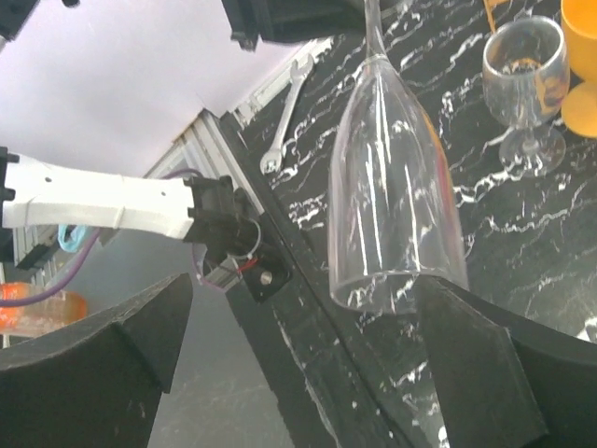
Using depth, how far is the point at [498, 395] from the wrench at [285, 110] (centimeters)? Roughly is fine.
66

distance from camera to the point at [541, 190] (centimeters)? Roughly is fine.
44

How far does the camera sit from the wrench at [285, 110] (centimeters)? Roughly is fine.
69

I'm wondering how far the point at [168, 430] is from the point at [128, 283]. Measure in centimeters. Roughly is fine.
28

